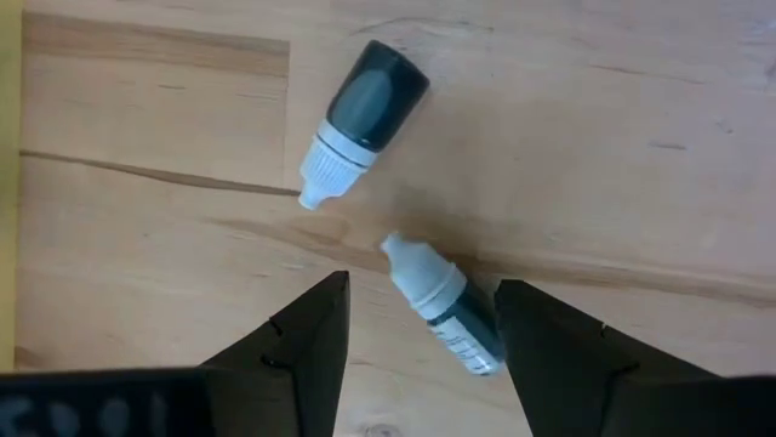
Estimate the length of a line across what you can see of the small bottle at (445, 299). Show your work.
Physical size ~ 1.6 cm
Endpoints: (425, 319), (467, 280)
Size in pixels = sqrt((467 - 425)**2 + (319 - 280)**2) = 57 px
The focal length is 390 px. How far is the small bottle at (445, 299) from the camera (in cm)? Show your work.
Distance from the camera = focal length * physical size / size in pixels = 390 * 1.6 / 57 = 10.9 cm
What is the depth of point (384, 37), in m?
0.110
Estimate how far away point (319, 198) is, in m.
0.113
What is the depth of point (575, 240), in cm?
11.7
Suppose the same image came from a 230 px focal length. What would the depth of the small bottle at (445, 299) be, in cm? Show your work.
Distance from the camera = focal length * physical size / size in pixels = 230 * 1.6 / 57 = 6.5 cm
